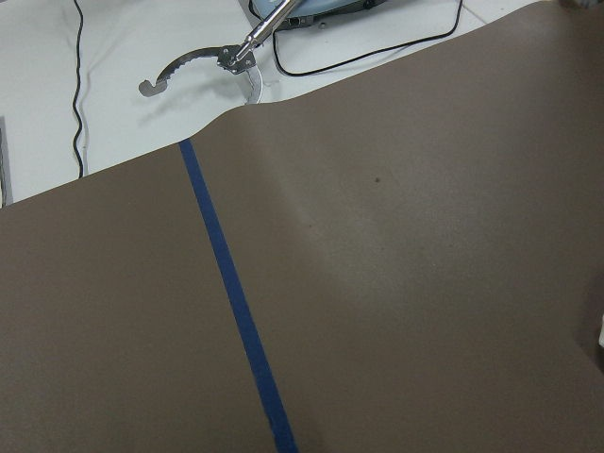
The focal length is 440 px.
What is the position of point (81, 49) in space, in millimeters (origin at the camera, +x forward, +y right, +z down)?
(684, -345, -281)

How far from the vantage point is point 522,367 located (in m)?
0.229

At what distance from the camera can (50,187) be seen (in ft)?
1.701

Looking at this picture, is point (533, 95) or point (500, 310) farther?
point (533, 95)

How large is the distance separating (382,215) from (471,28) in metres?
0.412

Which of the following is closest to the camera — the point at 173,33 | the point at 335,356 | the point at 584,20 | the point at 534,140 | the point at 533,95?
the point at 335,356

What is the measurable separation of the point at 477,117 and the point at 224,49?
0.349 metres

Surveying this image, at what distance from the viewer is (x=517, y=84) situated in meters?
0.350

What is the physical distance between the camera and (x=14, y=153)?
0.564 m

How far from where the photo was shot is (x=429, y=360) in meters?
0.238

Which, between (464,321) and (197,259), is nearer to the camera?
(464,321)

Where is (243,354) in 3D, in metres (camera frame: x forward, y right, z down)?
(0.255, -0.035, 0.073)

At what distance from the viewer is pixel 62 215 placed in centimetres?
33.9

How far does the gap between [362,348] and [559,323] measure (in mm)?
107

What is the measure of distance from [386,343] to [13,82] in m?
0.695

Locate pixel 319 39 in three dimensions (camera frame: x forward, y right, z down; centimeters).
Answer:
(60.7, 2.3, -26.3)

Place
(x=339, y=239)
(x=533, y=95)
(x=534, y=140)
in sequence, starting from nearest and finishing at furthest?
(x=339, y=239), (x=534, y=140), (x=533, y=95)

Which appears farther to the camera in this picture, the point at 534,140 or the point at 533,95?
the point at 533,95

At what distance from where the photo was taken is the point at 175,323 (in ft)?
0.895

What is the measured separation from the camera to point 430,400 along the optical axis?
0.742 ft

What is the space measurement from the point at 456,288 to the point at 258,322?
0.393 feet

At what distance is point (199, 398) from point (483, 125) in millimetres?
273

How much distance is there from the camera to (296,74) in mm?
571
